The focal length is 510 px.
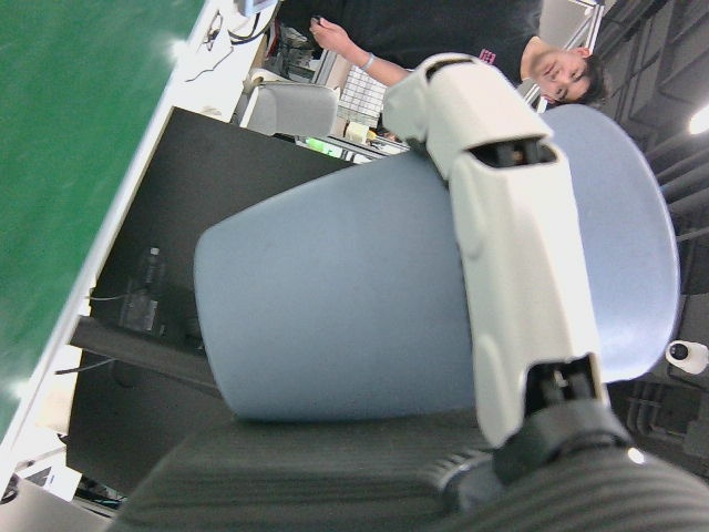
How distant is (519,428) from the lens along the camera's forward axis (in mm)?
76

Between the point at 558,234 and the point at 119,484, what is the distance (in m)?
0.810

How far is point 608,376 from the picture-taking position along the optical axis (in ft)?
0.401

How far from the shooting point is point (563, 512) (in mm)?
61

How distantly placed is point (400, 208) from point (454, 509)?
0.059m

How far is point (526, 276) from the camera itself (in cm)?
8.1

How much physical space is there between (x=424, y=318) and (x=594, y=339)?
35 millimetres

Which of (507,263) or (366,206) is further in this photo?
(366,206)

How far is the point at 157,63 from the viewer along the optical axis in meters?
0.272

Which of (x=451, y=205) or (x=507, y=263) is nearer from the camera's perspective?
(x=507, y=263)

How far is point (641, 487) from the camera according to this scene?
0.061 metres

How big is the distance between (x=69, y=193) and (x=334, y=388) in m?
0.184

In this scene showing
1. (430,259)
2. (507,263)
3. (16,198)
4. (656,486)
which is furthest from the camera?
(16,198)

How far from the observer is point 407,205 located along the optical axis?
108 millimetres

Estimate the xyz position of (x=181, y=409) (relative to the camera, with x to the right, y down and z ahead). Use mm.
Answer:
(-228, 182, 670)

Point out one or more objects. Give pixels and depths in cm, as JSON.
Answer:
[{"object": "cup", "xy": [334, 321], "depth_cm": 10.6}]

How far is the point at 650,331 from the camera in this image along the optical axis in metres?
0.115

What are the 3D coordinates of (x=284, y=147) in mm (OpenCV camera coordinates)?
(-83, -141, 596)
